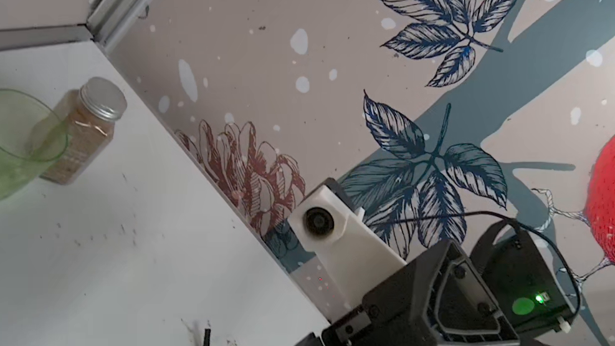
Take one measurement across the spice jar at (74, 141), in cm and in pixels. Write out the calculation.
Physical size ≈ 12.4 cm
Endpoints: (56, 183), (104, 78)
Size in pixels = sqrt((104 - 56)^2 + (183 - 78)^2) = 115 px
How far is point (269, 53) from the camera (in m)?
0.671
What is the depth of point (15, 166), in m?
0.365
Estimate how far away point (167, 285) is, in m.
0.505
